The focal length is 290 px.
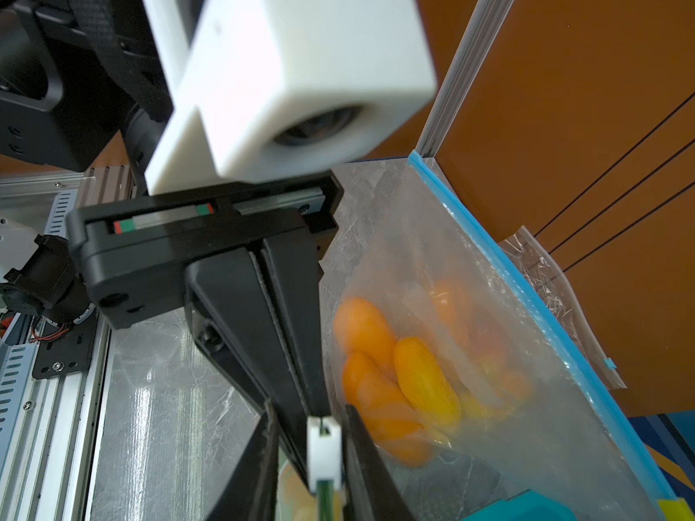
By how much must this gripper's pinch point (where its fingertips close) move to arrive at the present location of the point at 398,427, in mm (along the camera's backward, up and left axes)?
(-243, -124, -65)

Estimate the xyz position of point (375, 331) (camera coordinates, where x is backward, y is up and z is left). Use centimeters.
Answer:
(-41.3, -9.0, -3.5)

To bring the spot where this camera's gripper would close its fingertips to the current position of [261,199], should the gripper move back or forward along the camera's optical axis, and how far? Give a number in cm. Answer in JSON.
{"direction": "forward", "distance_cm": 1.9}

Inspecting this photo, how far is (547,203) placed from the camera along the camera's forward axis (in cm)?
54.5

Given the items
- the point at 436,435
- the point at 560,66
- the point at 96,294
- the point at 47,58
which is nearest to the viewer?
the point at 96,294

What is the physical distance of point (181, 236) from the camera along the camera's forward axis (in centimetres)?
8.7

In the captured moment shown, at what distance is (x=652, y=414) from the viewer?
1.511 ft

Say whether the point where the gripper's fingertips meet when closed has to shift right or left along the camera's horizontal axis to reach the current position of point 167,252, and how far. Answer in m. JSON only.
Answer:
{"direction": "left", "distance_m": 0.044}

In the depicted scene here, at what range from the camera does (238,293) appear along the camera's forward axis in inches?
3.58

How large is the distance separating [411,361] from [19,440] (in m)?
0.514

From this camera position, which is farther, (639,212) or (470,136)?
(470,136)

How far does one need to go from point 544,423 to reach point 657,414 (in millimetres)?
373

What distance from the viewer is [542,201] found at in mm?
555

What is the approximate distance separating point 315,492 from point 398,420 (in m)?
0.286

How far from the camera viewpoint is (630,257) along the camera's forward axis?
45.3 cm

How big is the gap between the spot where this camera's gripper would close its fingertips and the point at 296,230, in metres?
0.061

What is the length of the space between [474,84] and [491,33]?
8.4 centimetres

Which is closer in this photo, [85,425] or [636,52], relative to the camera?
[85,425]

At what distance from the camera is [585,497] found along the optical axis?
0.681ft

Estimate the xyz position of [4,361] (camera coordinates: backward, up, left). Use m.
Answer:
(-0.365, -0.138, 0.497)

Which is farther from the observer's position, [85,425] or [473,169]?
[473,169]

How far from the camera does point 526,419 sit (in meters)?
0.233

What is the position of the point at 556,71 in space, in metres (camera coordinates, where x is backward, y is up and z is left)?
(-0.499, 0.278, -0.322)

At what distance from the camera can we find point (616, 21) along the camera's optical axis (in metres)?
0.423

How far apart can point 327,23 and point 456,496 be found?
0.510 m

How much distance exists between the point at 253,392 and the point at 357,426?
0.160 ft

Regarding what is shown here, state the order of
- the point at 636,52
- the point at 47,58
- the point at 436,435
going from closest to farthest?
the point at 47,58, the point at 436,435, the point at 636,52
